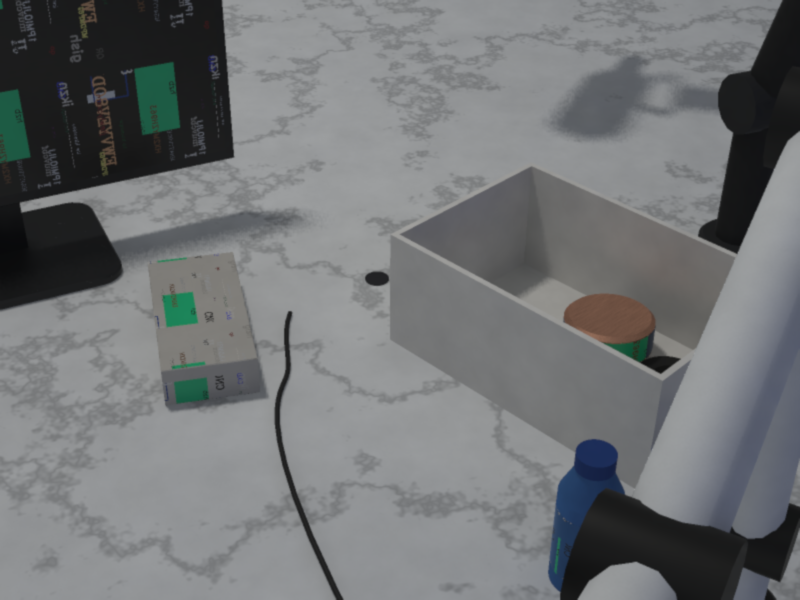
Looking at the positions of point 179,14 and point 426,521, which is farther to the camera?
point 179,14

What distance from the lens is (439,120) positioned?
156.8cm

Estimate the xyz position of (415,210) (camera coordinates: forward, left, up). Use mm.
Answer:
(1379, -18, 102)

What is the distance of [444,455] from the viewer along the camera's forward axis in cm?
103.9

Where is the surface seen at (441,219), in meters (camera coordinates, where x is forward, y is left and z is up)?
(1.145, -0.039, 0.076)

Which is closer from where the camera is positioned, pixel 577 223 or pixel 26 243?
pixel 577 223

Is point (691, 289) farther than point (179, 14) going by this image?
No

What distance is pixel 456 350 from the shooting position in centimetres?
110.6

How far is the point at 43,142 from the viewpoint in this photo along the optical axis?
1.222 m

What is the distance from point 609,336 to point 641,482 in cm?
62.1

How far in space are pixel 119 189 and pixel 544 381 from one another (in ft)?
2.037

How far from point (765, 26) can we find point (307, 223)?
34.88 inches

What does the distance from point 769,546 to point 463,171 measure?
754 mm

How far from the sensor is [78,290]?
123.6 cm

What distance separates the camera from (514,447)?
1.048 meters

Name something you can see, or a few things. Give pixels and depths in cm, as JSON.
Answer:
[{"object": "can", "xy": [614, 323], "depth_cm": 111.3}, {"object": "coin", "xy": [377, 278], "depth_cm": 125.9}]

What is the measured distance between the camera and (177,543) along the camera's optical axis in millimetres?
952

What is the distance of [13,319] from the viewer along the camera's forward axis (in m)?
1.197
